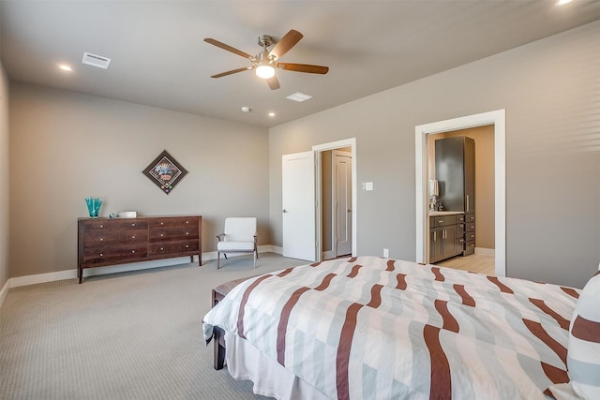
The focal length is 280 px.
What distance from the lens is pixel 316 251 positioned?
523cm

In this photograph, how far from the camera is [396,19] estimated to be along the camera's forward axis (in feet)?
8.15

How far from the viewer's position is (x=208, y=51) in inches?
118

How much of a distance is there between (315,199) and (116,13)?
377cm

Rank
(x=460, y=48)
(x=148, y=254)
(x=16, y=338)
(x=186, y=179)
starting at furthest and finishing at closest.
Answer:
(x=186, y=179)
(x=148, y=254)
(x=460, y=48)
(x=16, y=338)

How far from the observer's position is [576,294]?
1.52m

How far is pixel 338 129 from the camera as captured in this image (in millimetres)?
4852

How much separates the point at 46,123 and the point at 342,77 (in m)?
4.24

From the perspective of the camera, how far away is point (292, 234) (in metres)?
5.61

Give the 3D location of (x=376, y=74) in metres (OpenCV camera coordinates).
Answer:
(0.98, -1.62, 3.59)

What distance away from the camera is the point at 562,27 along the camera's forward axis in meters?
2.64

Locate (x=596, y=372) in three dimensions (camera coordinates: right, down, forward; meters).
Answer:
(0.81, 0.47, 0.76)

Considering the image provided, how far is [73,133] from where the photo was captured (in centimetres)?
419

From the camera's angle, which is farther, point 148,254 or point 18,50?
point 148,254

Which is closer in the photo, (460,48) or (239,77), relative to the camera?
(460,48)

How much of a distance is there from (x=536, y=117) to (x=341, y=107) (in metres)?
2.68

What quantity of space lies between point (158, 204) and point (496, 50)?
17.3ft

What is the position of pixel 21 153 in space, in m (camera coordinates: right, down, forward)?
(-3.82, -0.64, 3.82)

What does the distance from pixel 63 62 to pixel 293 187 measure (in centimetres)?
379

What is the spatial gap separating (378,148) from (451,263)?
2.51m

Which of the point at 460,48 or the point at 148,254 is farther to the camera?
the point at 148,254

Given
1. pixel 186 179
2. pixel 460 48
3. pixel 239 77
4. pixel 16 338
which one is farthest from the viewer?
pixel 186 179

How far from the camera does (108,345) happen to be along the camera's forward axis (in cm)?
225
